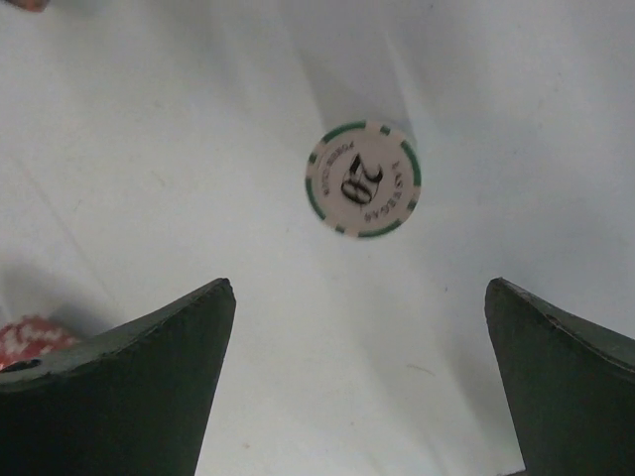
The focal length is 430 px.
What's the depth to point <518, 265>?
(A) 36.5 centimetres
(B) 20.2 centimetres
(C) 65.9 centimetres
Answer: (B) 20.2 centimetres
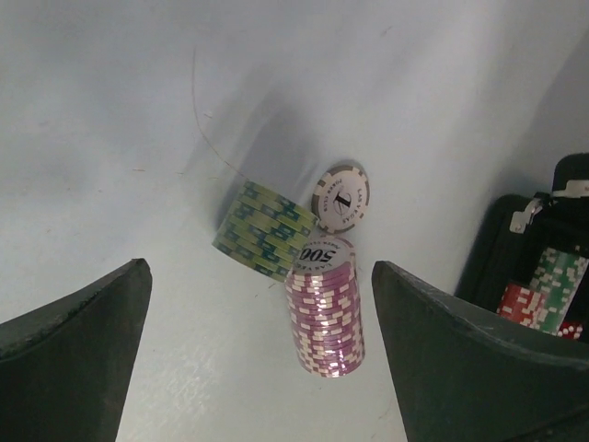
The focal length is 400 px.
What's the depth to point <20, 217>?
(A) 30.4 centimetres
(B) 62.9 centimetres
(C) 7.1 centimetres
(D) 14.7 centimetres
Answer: (D) 14.7 centimetres
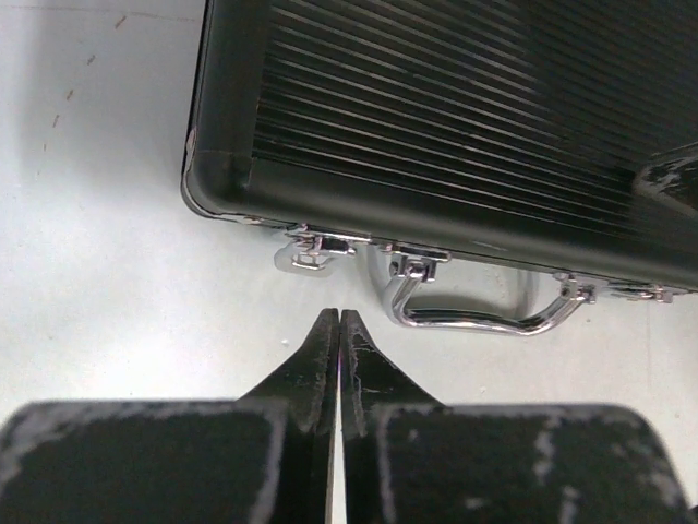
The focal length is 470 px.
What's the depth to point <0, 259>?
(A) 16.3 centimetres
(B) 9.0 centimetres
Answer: (A) 16.3 centimetres
